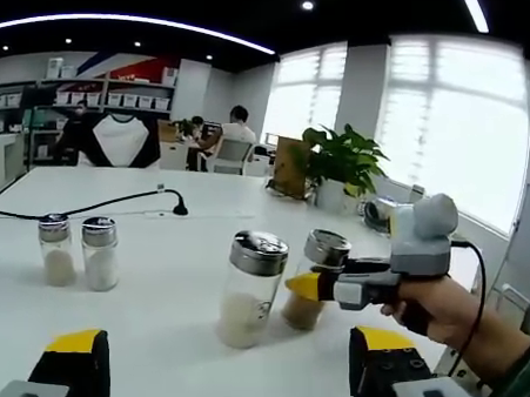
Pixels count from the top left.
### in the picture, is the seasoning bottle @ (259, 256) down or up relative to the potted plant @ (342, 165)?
Down

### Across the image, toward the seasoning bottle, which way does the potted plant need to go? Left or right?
Left

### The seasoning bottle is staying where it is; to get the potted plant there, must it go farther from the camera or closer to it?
Closer

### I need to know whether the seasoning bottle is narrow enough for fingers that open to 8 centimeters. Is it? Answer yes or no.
Yes

